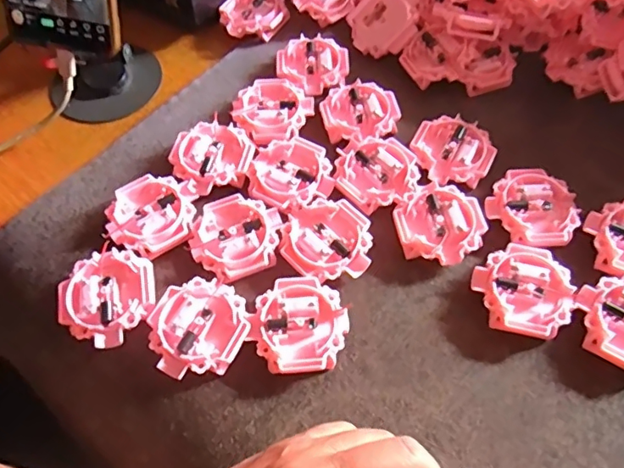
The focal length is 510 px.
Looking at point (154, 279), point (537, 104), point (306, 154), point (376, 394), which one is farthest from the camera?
point (537, 104)

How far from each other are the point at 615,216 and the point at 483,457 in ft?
0.542

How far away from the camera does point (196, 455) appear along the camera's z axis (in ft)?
0.861

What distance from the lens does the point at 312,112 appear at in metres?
0.359

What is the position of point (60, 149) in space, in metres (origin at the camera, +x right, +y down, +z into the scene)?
(-0.179, -0.060, 0.366)

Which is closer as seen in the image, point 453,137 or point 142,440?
point 142,440

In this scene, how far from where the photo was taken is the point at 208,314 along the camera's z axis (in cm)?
28.1

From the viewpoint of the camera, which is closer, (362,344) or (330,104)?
(362,344)

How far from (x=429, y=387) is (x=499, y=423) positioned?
3.9 cm

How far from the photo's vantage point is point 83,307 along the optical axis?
283 mm

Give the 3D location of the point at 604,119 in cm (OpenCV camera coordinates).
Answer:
(21.0, -8.2, 36.3)

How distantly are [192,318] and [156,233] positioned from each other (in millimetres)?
60

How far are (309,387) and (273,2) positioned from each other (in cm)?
30.2

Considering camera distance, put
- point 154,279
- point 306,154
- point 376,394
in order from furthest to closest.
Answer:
point 306,154
point 154,279
point 376,394

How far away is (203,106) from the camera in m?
0.375

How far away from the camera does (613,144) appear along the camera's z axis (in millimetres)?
355

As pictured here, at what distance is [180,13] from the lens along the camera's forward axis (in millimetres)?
407

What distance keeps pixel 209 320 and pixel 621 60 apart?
32.4 centimetres

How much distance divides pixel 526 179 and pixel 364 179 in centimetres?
10.1

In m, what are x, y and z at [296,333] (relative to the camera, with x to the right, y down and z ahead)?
(-0.009, 0.054, 0.279)

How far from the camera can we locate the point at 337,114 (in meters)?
0.354

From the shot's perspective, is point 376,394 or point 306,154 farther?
point 306,154

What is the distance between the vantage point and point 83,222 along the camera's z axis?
12.80 inches
